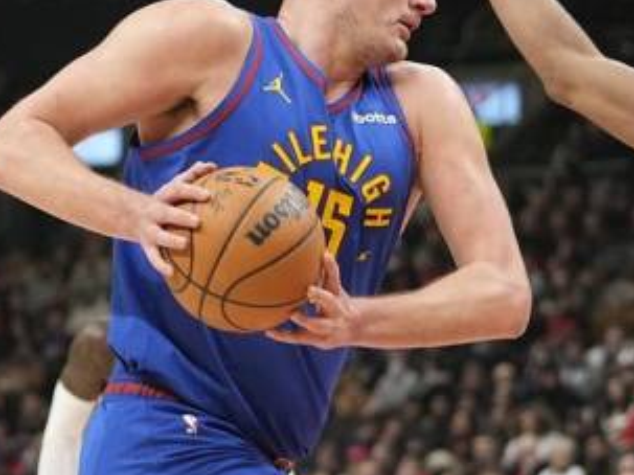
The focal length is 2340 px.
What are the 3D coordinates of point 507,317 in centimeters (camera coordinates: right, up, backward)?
(39, -16, -478)

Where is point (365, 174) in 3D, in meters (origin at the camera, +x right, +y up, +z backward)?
(0.10, 0.13, -4.94)

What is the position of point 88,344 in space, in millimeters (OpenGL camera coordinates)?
(-771, -360, -7927)

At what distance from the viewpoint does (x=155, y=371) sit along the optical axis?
487 centimetres

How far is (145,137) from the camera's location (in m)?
4.92

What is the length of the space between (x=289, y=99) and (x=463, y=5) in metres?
27.2

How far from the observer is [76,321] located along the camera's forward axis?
25.8 metres

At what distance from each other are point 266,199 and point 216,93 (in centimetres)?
54

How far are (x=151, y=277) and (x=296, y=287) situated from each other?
1.95ft

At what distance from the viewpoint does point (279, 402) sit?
194 inches

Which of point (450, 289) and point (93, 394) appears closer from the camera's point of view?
point (450, 289)

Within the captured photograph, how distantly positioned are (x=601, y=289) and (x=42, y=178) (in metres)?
18.1

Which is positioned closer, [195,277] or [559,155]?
[195,277]

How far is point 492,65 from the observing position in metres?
30.1

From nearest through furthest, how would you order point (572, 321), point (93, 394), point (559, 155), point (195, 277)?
point (195, 277) → point (93, 394) → point (572, 321) → point (559, 155)

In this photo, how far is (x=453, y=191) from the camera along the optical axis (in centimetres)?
503

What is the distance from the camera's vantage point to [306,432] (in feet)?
16.5

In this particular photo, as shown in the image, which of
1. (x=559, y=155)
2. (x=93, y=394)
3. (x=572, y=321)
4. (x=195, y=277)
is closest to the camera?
(x=195, y=277)

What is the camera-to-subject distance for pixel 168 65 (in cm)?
473

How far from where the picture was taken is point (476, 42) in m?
30.5

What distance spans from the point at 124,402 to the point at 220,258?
709 mm

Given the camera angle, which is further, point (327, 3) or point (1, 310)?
point (1, 310)

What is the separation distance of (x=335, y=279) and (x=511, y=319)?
503 millimetres
